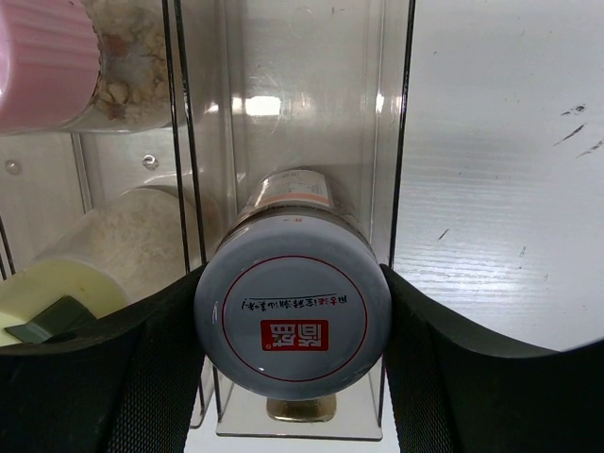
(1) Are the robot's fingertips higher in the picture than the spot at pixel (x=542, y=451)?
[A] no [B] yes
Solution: [B] yes
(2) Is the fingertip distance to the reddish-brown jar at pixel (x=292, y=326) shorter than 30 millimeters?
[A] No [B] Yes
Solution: [A] No
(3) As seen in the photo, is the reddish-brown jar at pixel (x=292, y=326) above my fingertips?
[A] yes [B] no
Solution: [B] no
